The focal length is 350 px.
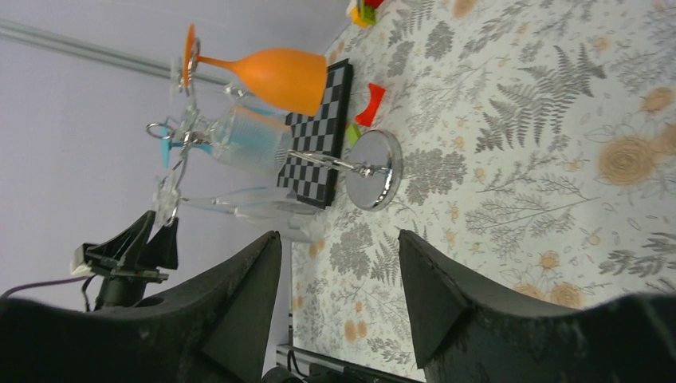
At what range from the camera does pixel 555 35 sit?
0.38 metres

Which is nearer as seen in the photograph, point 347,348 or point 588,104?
point 588,104

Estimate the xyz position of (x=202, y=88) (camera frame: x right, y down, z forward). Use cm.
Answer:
(-39.4, -30.1, 97.1)

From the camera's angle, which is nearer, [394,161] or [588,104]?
[588,104]

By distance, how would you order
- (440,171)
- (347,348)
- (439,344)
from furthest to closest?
(347,348) → (440,171) → (439,344)

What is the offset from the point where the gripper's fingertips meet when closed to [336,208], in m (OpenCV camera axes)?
(-0.010, 0.010, 0.586)

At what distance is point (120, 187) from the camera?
815 millimetres

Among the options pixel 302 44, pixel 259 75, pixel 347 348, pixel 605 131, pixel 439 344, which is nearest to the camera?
pixel 439 344

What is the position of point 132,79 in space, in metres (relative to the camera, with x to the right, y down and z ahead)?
(-0.537, -0.298, 0.879)

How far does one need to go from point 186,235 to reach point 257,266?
33.43 inches

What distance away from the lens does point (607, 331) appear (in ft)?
0.12

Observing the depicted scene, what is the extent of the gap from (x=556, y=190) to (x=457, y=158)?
0.460ft

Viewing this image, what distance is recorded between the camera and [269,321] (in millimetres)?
126

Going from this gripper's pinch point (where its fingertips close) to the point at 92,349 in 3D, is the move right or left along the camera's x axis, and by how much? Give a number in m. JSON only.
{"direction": "left", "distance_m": 0.031}

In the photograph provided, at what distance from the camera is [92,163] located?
31.27 inches

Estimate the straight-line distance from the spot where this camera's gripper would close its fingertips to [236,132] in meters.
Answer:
0.26

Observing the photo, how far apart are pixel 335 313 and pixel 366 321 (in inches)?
4.11

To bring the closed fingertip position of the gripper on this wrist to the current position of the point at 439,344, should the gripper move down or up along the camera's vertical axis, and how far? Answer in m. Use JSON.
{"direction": "down", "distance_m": 0.021}

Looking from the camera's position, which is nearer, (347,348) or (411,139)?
(411,139)

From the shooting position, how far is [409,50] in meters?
0.58

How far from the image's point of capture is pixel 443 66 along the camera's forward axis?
20.19 inches

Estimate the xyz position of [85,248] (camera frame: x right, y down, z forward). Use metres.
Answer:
(-0.392, 0.081, 0.523)

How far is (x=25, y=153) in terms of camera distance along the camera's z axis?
73.4 centimetres

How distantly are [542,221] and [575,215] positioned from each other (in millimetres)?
33

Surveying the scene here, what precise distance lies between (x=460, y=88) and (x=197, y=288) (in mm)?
477

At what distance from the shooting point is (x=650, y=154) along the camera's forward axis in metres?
0.30

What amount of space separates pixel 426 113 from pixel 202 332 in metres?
0.52
